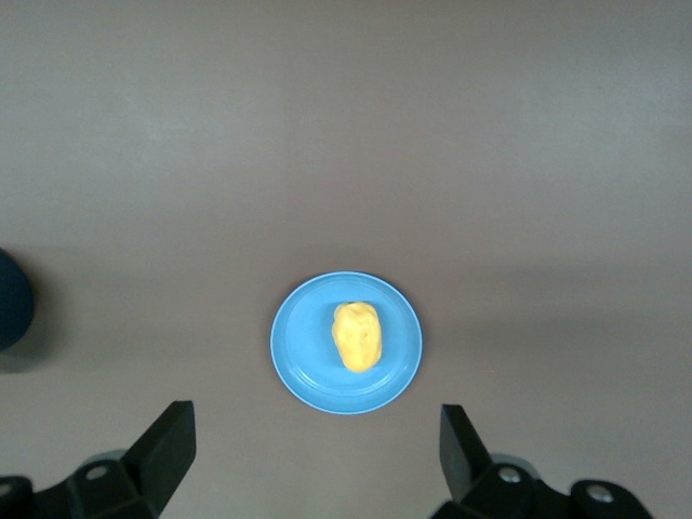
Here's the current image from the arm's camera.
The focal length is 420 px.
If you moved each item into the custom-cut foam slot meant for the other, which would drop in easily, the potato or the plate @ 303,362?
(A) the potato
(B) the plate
A
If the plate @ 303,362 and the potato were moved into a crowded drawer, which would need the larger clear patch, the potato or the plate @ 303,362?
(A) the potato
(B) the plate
B
